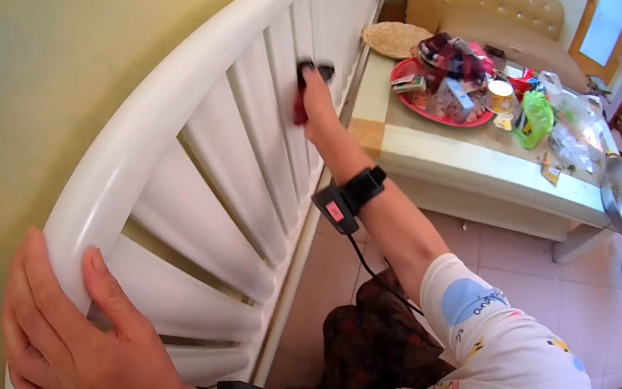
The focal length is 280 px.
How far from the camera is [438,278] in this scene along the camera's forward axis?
0.900 ft

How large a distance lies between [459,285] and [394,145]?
0.480m

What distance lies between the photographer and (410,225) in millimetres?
317

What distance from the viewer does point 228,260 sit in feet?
1.126

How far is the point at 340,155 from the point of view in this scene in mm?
353

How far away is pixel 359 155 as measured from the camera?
1.139 feet

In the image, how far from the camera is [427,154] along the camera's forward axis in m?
0.645

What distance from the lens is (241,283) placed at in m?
0.401

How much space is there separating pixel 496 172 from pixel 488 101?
0.252m

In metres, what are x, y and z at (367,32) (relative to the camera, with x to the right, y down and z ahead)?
(0.226, -0.654, 0.964)

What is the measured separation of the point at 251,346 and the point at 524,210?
116.0cm

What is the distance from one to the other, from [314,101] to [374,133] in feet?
1.242

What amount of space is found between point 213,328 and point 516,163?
802mm

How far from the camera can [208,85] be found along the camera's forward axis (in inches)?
7.60

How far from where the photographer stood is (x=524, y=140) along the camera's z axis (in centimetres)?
62.9

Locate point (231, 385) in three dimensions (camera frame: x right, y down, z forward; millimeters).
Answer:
(-74, 177, 204)

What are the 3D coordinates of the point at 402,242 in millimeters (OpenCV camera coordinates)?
(110, 58, 320)

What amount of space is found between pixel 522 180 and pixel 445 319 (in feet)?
1.897
